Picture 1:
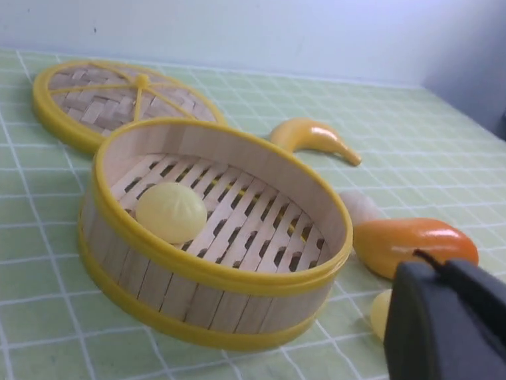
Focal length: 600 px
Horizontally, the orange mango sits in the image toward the right.
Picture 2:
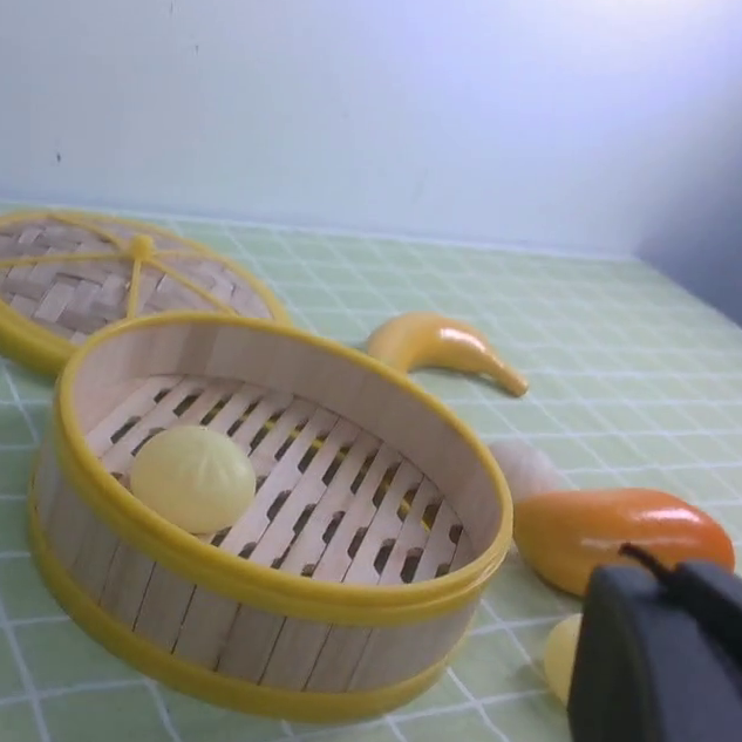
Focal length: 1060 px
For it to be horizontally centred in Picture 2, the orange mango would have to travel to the left.
